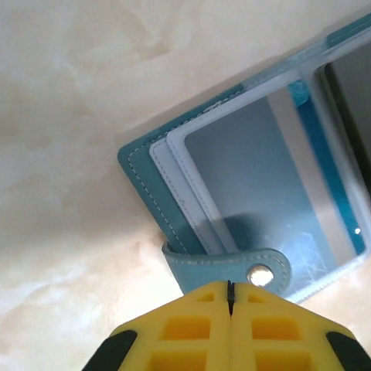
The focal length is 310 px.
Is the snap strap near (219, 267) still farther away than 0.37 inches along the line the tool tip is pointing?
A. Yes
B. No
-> A
